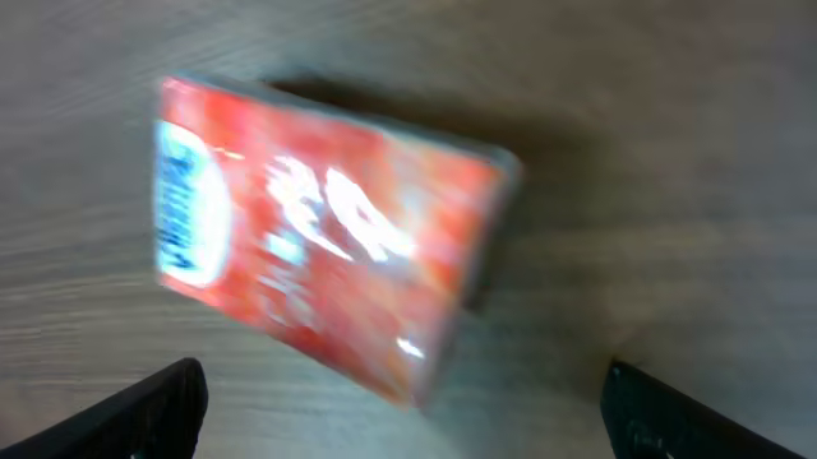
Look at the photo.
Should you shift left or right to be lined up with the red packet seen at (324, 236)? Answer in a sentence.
With respect to the fingers, the red packet seen at (324, 236) is located on the left.
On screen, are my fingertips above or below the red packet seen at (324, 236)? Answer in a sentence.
The fingertips appear below the red packet seen at (324, 236) in the picture.
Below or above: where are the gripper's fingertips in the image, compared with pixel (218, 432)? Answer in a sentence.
The gripper's fingertips appear above pixel (218, 432) in the image.
